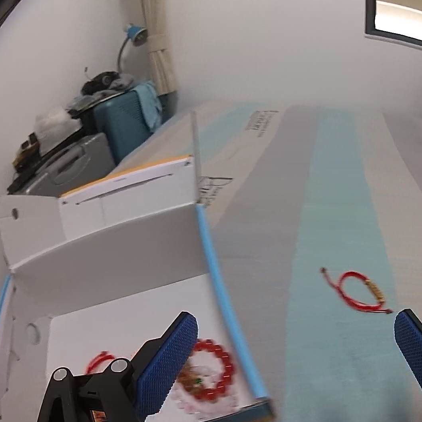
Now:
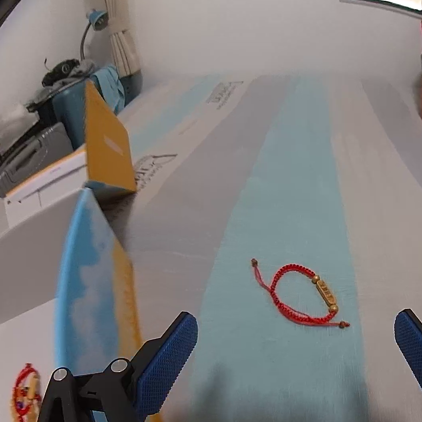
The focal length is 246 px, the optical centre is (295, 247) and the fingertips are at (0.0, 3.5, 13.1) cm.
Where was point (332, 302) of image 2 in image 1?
[381, 297]
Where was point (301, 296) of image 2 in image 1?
[360, 293]
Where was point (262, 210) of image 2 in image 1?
[321, 230]
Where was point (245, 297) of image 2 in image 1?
[320, 293]
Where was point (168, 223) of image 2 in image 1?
[244, 237]
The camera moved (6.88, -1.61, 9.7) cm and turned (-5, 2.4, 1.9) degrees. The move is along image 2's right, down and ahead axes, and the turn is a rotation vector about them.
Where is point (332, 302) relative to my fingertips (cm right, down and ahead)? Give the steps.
Match in image 1: (381, 297)
Lens distortion: too large to triangulate
Depth by eye ≈ 22.1 cm
Right of the camera = (x − centre x) × depth / focal length = (332 − 295) × 22.1 / 246 = 3.3 cm
Down from the camera = (y − centre y) × depth / focal length = (302 − 247) × 22.1 / 246 = 4.9 cm
Offset = (right, down, depth) − fingertips = (3.3, 4.9, 22.1) − (0.0, 3.5, 13.1) = (3.3, 1.4, 9.0) cm
Between the fingers? no
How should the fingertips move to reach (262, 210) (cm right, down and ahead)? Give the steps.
Match in image 1: (321, 230)
Lens distortion: small
Corrected for the turn = (321, 230) rotated by (5, -2.4, -1.9) degrees = (310, 208)
Shift in x = 310 − 262 = 48 px
Pixels from centre = 310 − 295 = 15 px
Depth = (focal length × move right − pixels from centre × move ahead) / shift = (246 × 6.88 − 15 × 9.7) / 48 = (1692.48 − 145.5) / 48 = 1546.98 / 48 = 32.2 cm
Right of the camera ≈ -4.3 cm
Down from the camera ≈ -5.0 cm
Offset = (right, down, depth) − fingertips = (-4.3, -5.0, 32.2) − (0.0, 3.5, 13.1) = (-4.3, -8.5, 19.1) cm
Between the fingers? no
